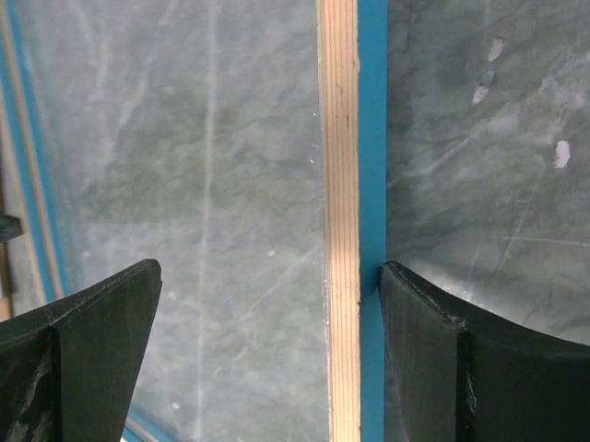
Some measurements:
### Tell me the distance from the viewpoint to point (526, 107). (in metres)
0.128 metres

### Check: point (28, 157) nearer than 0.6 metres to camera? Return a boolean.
true

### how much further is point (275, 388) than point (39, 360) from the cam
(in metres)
0.152 metres

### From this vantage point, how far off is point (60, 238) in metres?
0.350 metres

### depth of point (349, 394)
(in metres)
0.160 metres

